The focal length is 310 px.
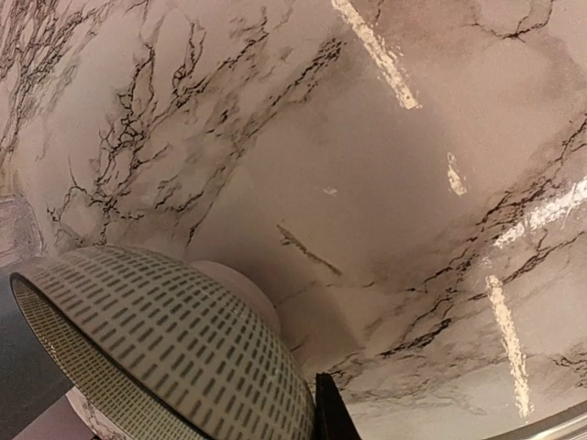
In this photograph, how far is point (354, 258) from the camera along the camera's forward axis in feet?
0.339

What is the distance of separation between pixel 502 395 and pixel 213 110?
16.2cm

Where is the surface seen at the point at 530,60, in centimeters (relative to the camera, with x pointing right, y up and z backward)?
(7.0, 5.0, -6.7)

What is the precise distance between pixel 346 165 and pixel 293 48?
0.043m

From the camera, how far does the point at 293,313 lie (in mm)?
118

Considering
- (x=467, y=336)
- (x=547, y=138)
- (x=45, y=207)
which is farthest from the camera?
(x=45, y=207)

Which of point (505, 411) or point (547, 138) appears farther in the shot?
point (505, 411)

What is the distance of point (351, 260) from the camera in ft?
0.341

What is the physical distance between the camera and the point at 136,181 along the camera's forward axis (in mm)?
130

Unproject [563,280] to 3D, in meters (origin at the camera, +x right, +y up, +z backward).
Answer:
(0.091, -0.019, -0.079)

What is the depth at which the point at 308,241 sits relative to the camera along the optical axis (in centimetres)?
10.7

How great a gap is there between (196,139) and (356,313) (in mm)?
89

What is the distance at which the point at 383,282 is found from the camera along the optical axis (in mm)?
102

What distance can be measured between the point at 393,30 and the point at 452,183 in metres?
0.051

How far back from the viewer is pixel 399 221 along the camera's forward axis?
95 mm

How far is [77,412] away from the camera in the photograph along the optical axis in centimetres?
28.8

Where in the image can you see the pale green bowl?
(165, 348)

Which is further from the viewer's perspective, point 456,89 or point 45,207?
point 45,207
